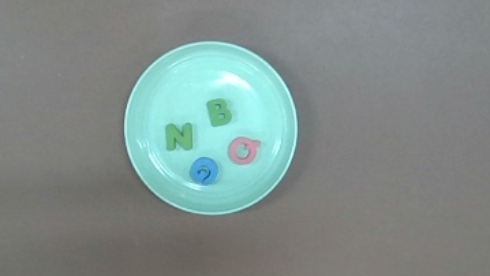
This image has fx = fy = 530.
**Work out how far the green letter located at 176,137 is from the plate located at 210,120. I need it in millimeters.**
Roughly 45 mm in a straight line.

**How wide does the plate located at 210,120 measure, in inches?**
Somewhere near 7.8 in.

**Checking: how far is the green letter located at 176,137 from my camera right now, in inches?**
Its depth is about 24.7 in.

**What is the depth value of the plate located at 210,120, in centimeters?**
That's 62.5 cm.

